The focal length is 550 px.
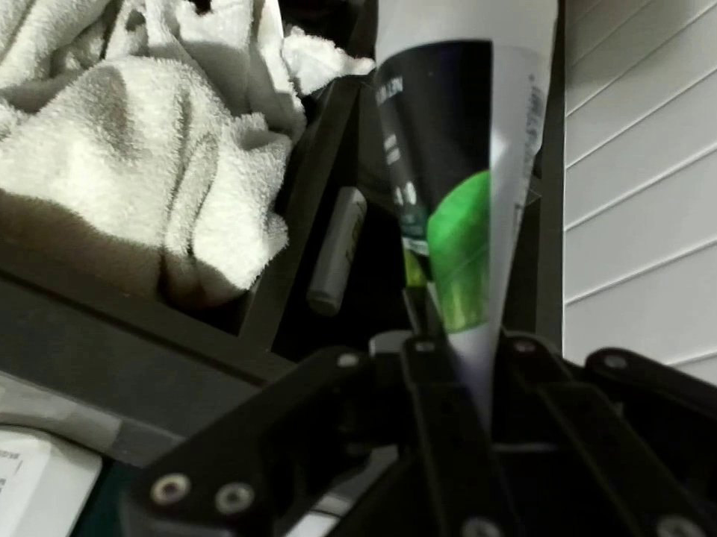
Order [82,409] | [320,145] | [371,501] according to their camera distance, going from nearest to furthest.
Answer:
[371,501] → [82,409] → [320,145]

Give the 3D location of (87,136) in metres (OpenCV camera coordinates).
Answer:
(-0.133, -0.065, 0.265)

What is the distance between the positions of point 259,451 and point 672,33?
0.537 m

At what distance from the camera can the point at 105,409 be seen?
0.779 feet

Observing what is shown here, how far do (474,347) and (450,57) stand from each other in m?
0.066

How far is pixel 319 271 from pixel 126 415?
24.1cm

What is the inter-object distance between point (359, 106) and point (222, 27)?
12.7 centimetres

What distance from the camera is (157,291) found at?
12.89 inches

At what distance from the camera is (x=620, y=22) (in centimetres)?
56.3

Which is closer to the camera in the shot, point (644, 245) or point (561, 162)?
point (644, 245)

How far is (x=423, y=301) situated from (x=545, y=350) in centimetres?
3.1

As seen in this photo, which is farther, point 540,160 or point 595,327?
point 540,160

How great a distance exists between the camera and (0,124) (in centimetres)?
26.1

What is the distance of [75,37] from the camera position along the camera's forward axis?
325mm

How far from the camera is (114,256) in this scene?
0.966ft

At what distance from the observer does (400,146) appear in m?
0.132

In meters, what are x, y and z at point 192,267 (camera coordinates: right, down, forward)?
(-0.097, -0.001, 0.318)

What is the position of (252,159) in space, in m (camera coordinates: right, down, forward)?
(-0.061, -0.063, 0.313)

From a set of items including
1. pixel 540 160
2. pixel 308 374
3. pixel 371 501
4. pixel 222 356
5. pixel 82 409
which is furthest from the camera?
pixel 540 160

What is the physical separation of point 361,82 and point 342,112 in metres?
0.038

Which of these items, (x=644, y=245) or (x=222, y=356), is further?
(x=644, y=245)

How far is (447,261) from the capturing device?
12.6 centimetres

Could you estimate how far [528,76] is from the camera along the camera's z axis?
125mm
